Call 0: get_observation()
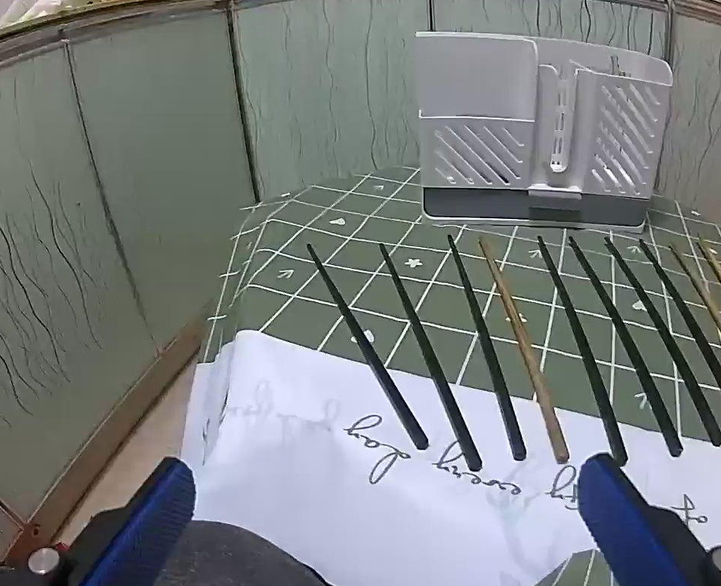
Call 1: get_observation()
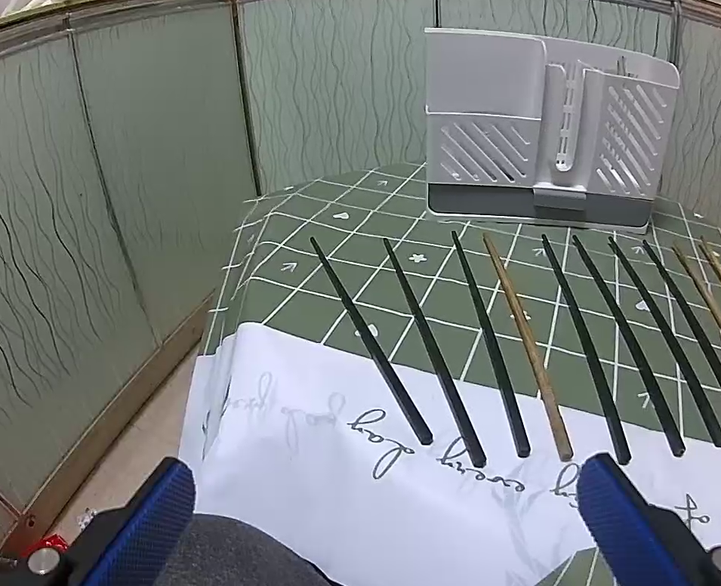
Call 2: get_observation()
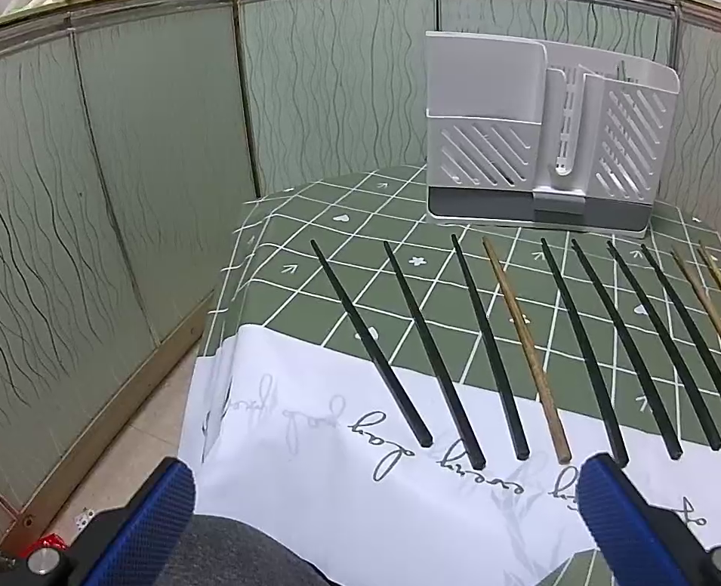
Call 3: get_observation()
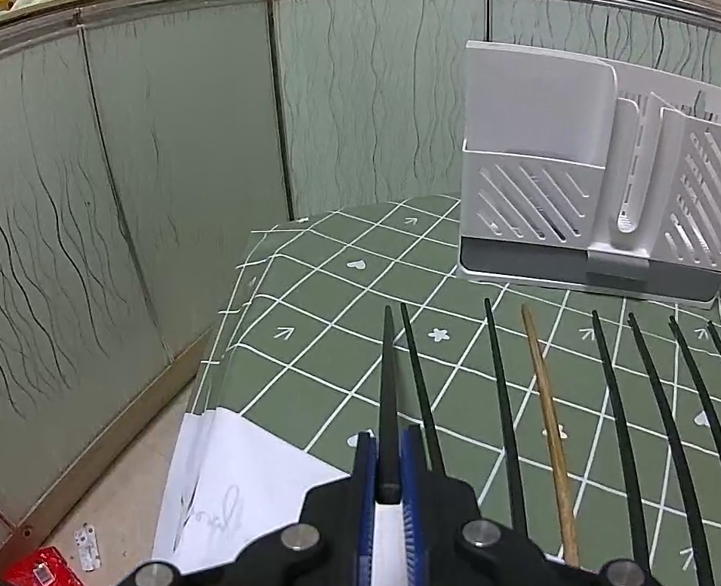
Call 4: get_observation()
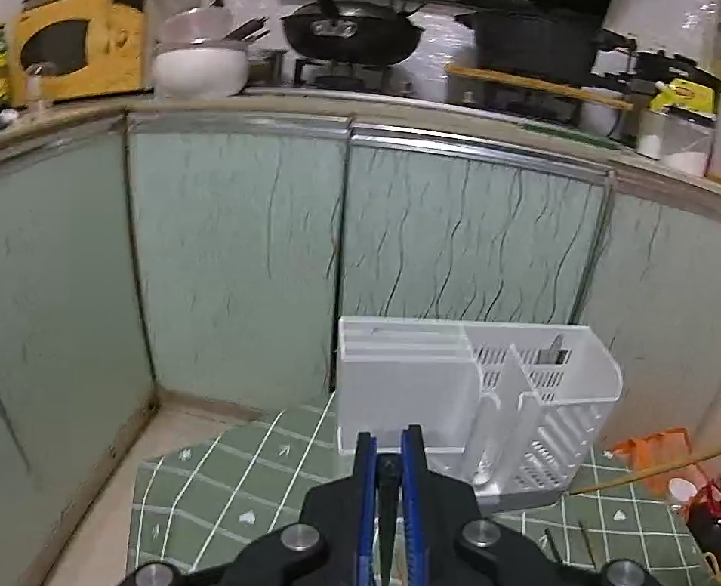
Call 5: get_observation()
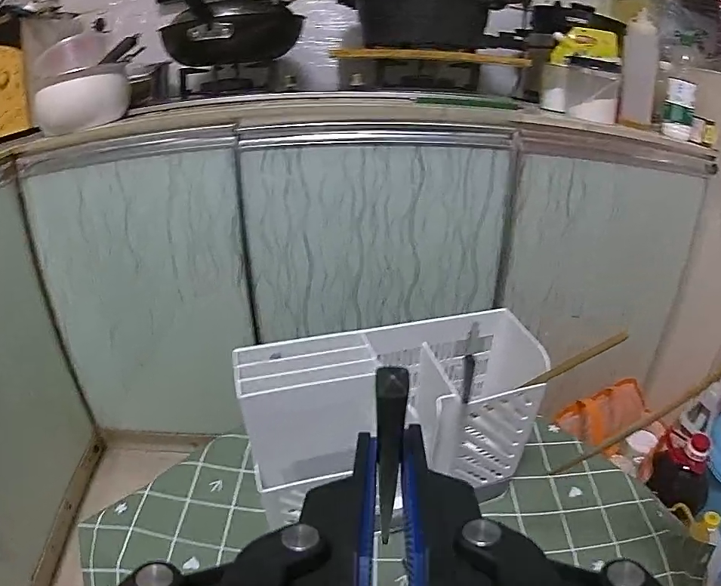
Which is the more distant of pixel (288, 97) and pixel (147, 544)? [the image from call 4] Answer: Probably pixel (288, 97).
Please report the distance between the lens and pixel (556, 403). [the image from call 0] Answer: Around 10.1 in.
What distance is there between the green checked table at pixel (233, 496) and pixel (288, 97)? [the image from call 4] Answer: They're about 25.7 in apart.
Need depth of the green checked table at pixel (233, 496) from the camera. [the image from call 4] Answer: Depth: 16.5 in.
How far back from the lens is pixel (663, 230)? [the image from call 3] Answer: Roughly 12.0 in from the viewpoint.
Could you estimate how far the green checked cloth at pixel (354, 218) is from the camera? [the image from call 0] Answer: About 18.8 in.
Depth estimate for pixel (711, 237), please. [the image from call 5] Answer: 29.1 in from the camera.
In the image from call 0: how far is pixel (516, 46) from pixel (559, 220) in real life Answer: The distance is about 7.0 in.
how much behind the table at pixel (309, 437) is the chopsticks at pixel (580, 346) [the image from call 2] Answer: 1.7 in, approximately.
